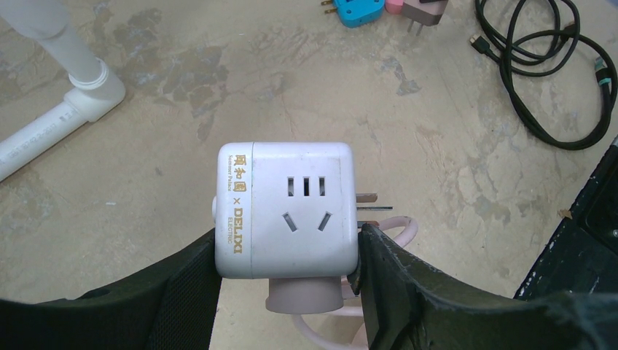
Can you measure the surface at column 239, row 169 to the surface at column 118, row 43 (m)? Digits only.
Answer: 0.322
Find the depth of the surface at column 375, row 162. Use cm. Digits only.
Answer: 35.5
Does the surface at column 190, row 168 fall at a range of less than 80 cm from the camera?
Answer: Yes
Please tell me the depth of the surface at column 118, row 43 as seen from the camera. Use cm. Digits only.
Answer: 34.2
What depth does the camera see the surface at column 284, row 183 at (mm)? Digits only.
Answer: 124
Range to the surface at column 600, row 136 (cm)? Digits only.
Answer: 39.5
